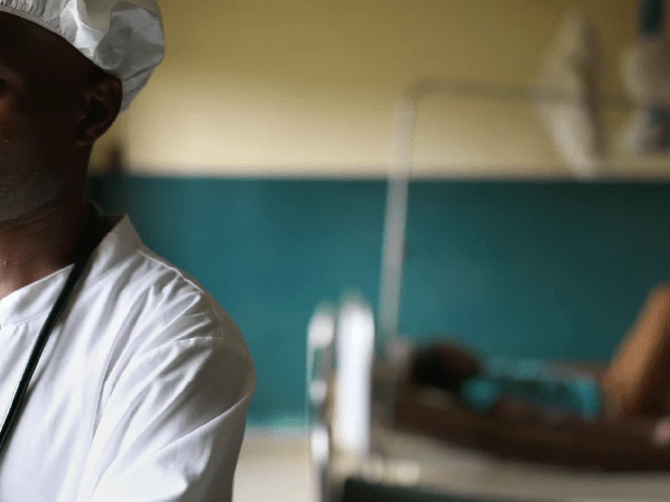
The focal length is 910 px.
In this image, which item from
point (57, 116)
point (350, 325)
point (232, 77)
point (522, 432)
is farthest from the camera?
point (232, 77)

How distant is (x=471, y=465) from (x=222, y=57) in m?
2.58

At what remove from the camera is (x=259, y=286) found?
480 centimetres

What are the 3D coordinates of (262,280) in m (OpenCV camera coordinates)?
(-0.38, 0.15, 4.80)

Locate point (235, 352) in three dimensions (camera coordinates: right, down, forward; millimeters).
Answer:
(-101, 102, 919)

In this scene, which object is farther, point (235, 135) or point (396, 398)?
point (235, 135)

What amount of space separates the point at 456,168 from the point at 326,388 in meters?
2.82

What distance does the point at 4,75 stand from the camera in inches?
32.9

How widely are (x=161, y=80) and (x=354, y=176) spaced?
44.2 inches

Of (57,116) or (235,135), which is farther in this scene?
(235,135)

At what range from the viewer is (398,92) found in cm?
482

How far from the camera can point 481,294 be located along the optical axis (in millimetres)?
4995

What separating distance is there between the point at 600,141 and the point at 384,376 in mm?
1271

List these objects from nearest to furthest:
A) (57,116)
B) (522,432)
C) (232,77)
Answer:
(57,116) < (522,432) < (232,77)

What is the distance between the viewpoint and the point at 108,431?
2.82 ft

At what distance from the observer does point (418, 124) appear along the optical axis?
4.96 m

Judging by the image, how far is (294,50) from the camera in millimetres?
4687

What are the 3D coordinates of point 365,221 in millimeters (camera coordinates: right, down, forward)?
(166, -158, 4913)

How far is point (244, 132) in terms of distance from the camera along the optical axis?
4713 mm

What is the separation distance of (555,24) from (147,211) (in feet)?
7.82

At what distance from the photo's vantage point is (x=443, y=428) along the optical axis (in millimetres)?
2926

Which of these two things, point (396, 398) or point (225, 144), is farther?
point (225, 144)

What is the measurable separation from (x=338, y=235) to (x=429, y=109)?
85cm
